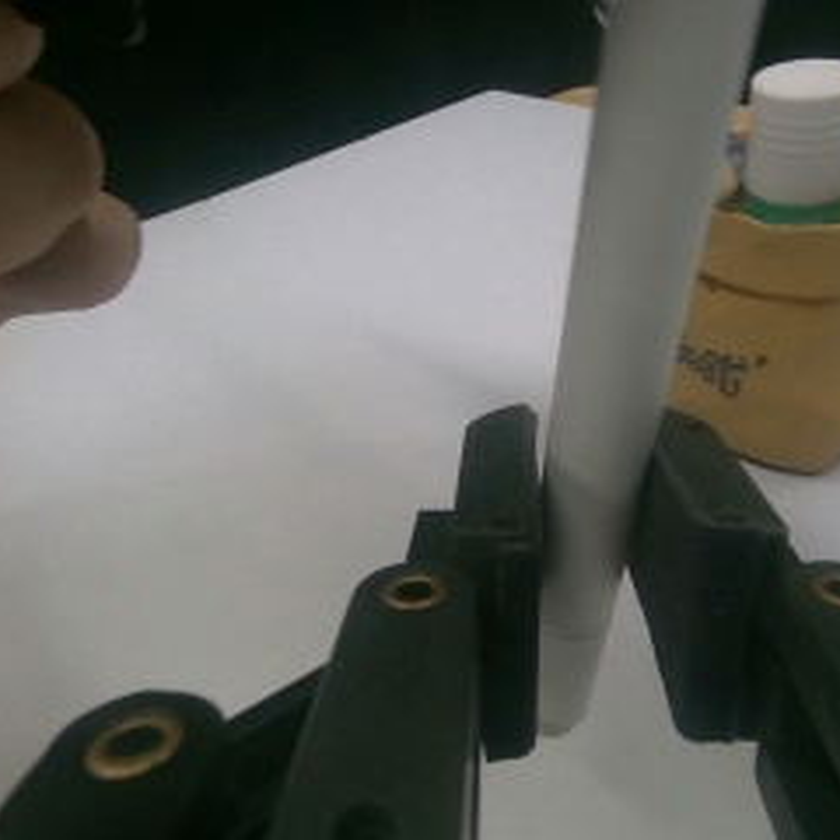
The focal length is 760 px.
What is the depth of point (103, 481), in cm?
26.8
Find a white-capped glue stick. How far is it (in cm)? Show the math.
Location: (806, 131)
Edge pixels: (808, 61), (808, 222)
Size in pixels = 222 - 61 = 161 px
Actual size ≈ 3.6 cm
Depth = focal length * actual size / size in pixels = 760 * 3.6 / 161 = 17.0 cm
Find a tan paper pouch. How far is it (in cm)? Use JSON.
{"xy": [824, 334], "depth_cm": 19.1}
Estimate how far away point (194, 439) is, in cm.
28.1
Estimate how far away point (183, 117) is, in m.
0.96
